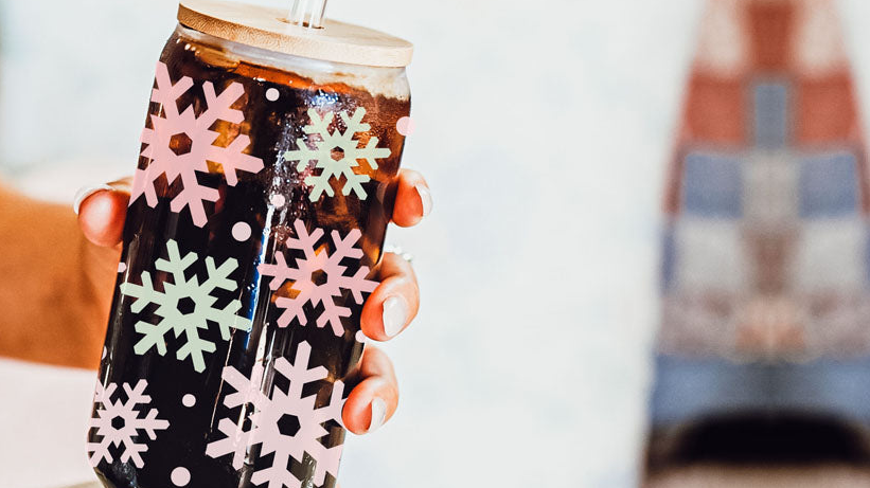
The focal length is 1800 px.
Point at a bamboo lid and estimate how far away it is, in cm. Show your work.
Pixel: (294, 35)
Endpoints: (179, 12), (410, 58)
Size in pixels = √((410 − 179)² + (58 − 12)²) = 236 px
Actual size ≈ 6.7 cm
Distance = focal length × actual size ÷ size in pixels = 1800 × 6.7 ÷ 236 = 51.1 cm
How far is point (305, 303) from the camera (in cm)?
53.5
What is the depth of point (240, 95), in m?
0.516
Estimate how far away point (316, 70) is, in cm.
51.0
